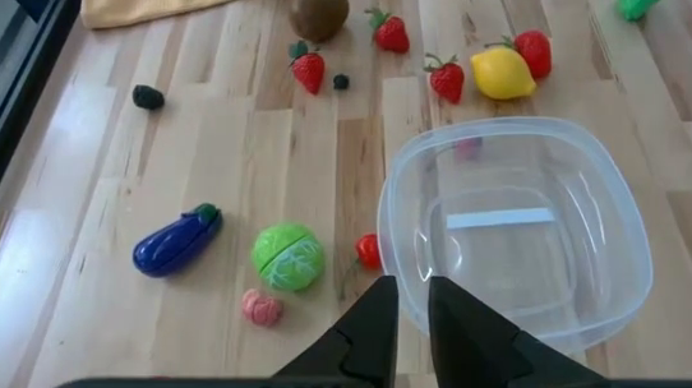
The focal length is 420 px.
Q: How far past the fingertips, in the pointing direction, is the tupperware at (392, 248)?
A: About 20.2 cm along the axis.
Q: Determine the left-right offset of the tupperware at (392, 248) from the fingertips.
A: Probably 0.3 cm left.
